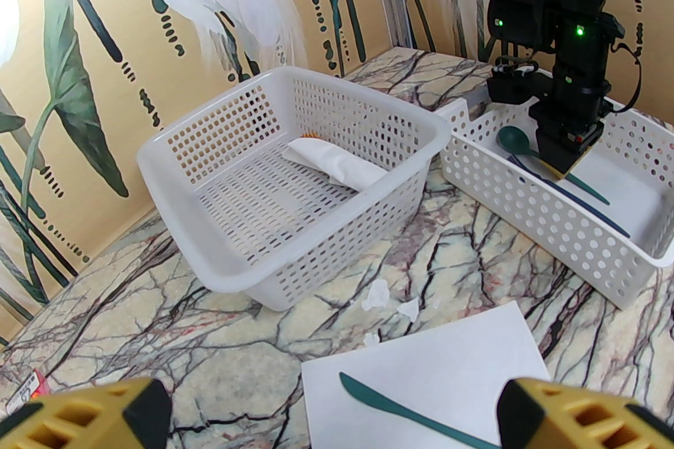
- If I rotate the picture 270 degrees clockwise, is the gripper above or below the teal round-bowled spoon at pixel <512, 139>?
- below
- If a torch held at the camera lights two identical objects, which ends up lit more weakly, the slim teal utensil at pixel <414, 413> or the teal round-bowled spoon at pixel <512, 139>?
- the teal round-bowled spoon
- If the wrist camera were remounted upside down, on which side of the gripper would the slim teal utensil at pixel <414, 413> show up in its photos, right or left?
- left
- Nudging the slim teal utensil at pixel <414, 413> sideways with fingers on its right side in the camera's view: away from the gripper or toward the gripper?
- toward the gripper
